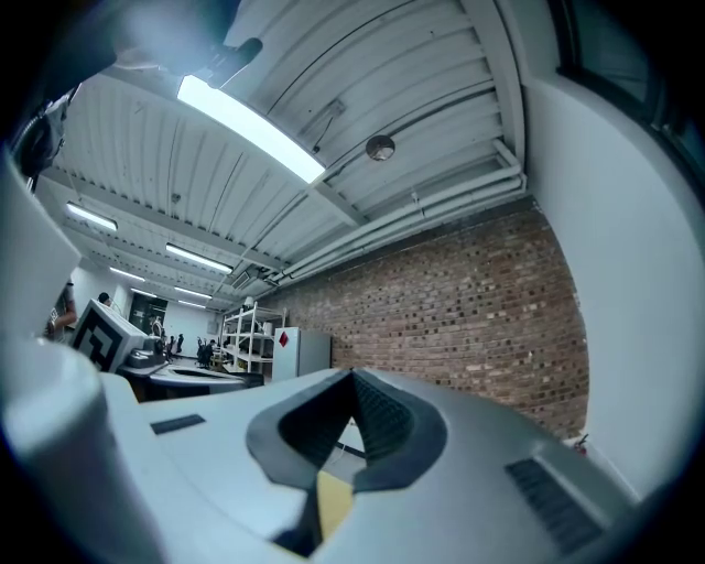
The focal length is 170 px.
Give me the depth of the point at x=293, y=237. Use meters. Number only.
2.643
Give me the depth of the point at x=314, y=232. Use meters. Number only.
2.550
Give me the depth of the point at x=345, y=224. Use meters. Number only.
2.372
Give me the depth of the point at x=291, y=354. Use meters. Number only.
1.818
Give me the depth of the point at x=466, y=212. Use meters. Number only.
1.573
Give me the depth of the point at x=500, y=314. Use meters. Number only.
1.194
